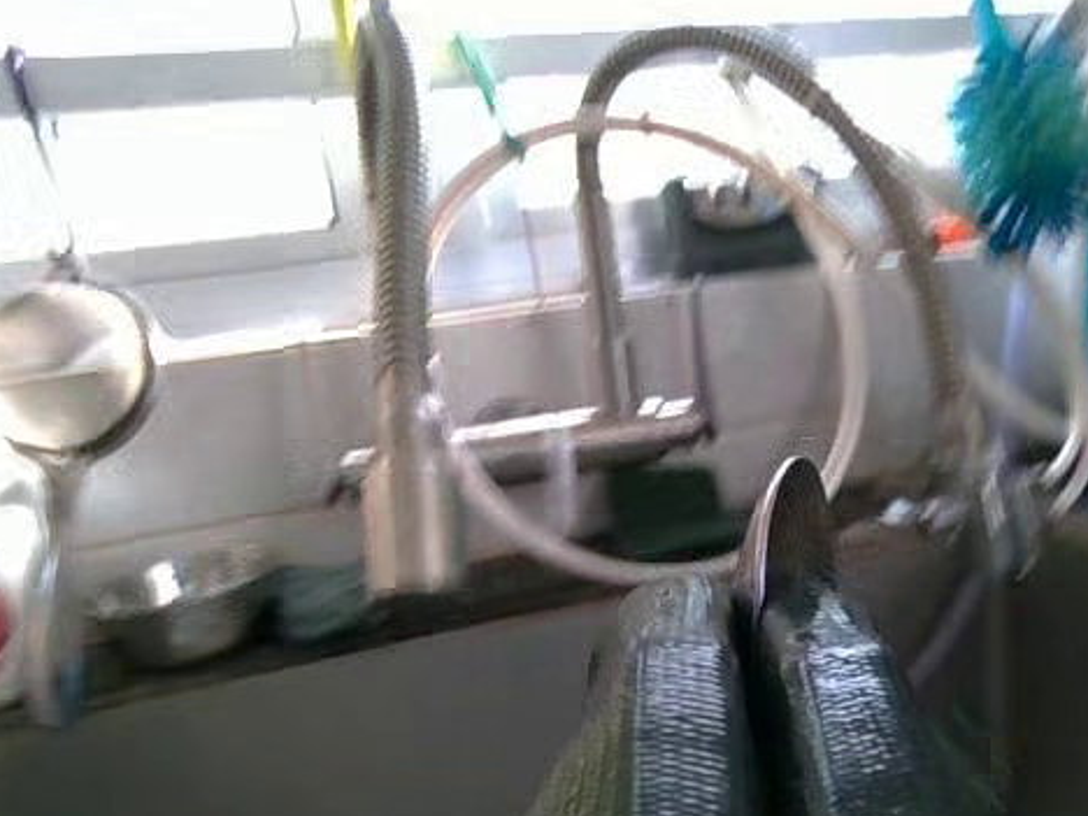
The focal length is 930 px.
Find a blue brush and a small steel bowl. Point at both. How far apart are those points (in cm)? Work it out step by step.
Blue brush: at (1031, 142), depth ≈ 37.1 cm
Small steel bowl: at (182, 610), depth ≈ 40.2 cm
Offset in the image plane ≈ 40.6 cm
Depth offset = 40.2 − 37.1 = 3.1 cm
Total distance = √(offset in the image plane² + depth offset²) = √(40.6² + 3.1²) = 40.7 cm
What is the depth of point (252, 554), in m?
0.45
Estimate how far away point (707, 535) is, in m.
0.46
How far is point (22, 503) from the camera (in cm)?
39.0
